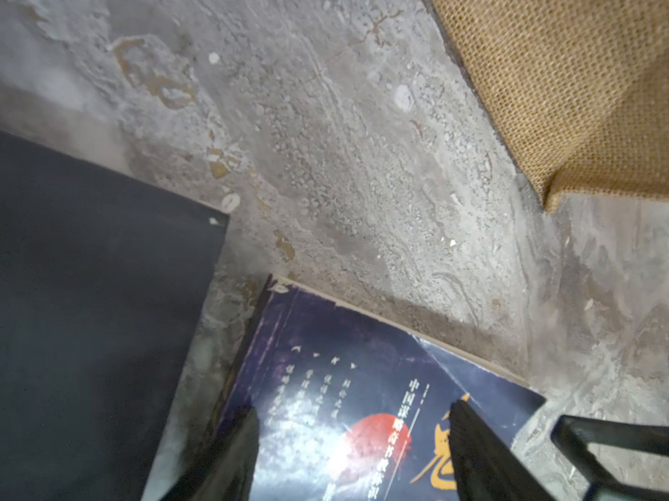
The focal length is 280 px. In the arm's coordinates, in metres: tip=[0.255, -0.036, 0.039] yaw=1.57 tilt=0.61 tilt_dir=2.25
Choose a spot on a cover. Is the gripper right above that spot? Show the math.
Cover: at (351, 389)
Going straight down, the gripper lands at: (341, 397)
Gap right in the picture ≈ 0.004 m
Gap up in the picture ≈ 0.001 m
Picture right, in the arm's axes = (cos(yaw), sin(yaw)) = (cos(1.57), sin(1.57)) = (0.001, 1.000)
Picture up, in the arm's axes = (-sin(yaw), cos(yaw)) = (-1.000, 0.001)
Move = gap right · picture right + gap up · picture up = 0.004 · (0.001, 1.000) + 0.001 · (-1.000, 0.001) = (-0.001, 0.004) m
Goal = tip + move = (0.255, -0.036) + (-0.001, 0.004) = (0.254, -0.032) m
Length of the move = √((-0.001)² + 0.004²) = 0.004 m
Lined up (within 0.02 m)? 0.004 < 0.02, so yes
